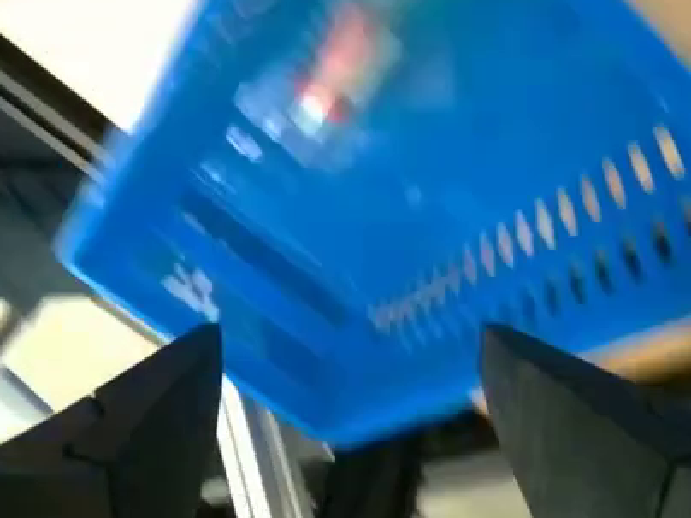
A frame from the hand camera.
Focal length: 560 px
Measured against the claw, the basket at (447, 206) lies right.
